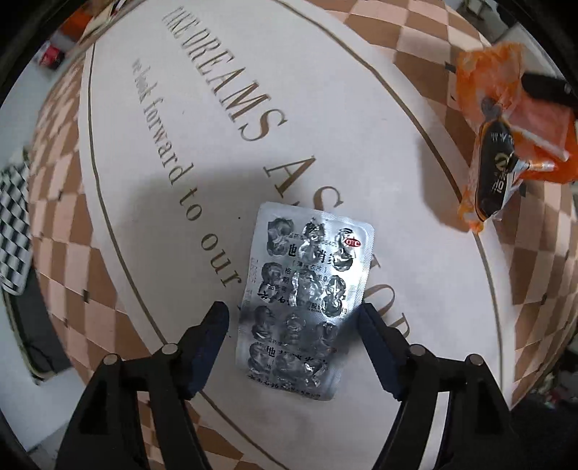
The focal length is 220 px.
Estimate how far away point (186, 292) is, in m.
0.135
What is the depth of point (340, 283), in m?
0.116
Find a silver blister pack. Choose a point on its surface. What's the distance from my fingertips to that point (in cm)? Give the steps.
Where the fingertips would meet: pixel (290, 302), depth ~ 13.1 cm
Silver blister pack: pixel (310, 258), depth ~ 11.8 cm
Forward = object depth - fingertip depth = 11.8 - 13.1 = -1.3 cm
Right of the fingertips ~ 1.1 cm
Down from the fingertips ~ -2.7 cm
Total distance = sqrt(forward**2 + right**2 + down**2) = sqrt((-1.3)**2 + 1.1**2 + (-2.7)**2) = 3.2 cm
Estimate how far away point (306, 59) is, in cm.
12.7
